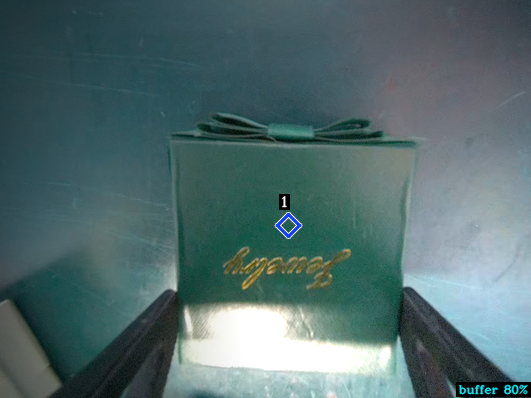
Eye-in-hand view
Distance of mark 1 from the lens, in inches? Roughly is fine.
Maybe 3 inches.

